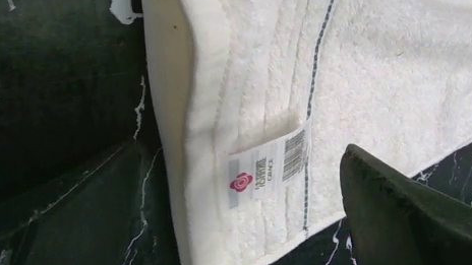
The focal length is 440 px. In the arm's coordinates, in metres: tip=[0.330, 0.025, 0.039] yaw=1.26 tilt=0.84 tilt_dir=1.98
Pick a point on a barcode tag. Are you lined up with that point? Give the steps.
Barcode tag: at (263, 167)
Where the gripper would land, going straight down: (225, 148)
Offset right in the image: about 0.019 m
Offset up in the image: about -0.014 m
Image right, in the arm's axes = (cos(yaw), sin(yaw)) = (cos(1.26), sin(1.26)) = (0.306, 0.952)
Image up, in the arm's axes = (-sin(yaw), cos(yaw)) = (-0.952, 0.306)
Move = offset right * image right + offset up * image up = 0.019 * (0.306, 0.952) + (-0.014) * (-0.952, 0.306) = (0.019, 0.014) m
New position = tip + move = (0.330, 0.025) + (0.019, 0.014) = (0.349, 0.039) m
Distance to move = sqrt(0.019^2 + 0.014^2) = 0.024 m
Lined up (within 0.02 m)? 0.024 >= 0.02, so no
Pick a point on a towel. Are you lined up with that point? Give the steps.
Towel: at (384, 39)
Where the gripper would land, going straight down: (225, 148)
Offset right in the image: about 0.092 m
Offset up in the image: about 0.025 m
Image right, in the arm's axes = (cos(yaw), sin(yaw)) = (cos(1.26), sin(1.26)) = (0.306, 0.952)
Image up, in the arm's axes = (-sin(yaw), cos(yaw)) = (-0.952, 0.306)
Move = offset right * image right + offset up * image up = 0.092 * (0.306, 0.952) + 0.025 * (-0.952, 0.306) = (0.004, 0.095) m
New position = tip + move = (0.330, 0.025) + (0.004, 0.095) = (0.334, 0.120) m
Distance to move = sqrt(0.004^2 + 0.095^2) = 0.095 m
Lined up (within 0.02 m)? 0.095 >= 0.02, so no
